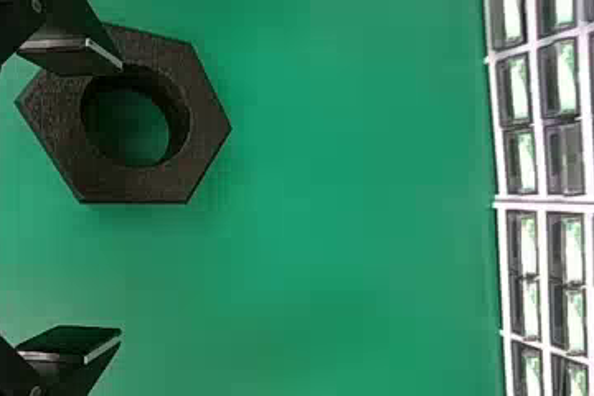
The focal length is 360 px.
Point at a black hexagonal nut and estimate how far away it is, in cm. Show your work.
Pixel: (162, 75)
Edge pixels: (60, 170), (205, 75)
Size in pixels = √((205 - 60)² + (170 - 75)²) = 173 px
True size ≈ 8.4 cm
Depth = focal length × true size / size in pixels = 360 × 8.4 / 173 = 17.5 cm
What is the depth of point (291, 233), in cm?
27.9
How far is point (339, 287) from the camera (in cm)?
30.5
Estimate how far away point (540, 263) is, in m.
0.389
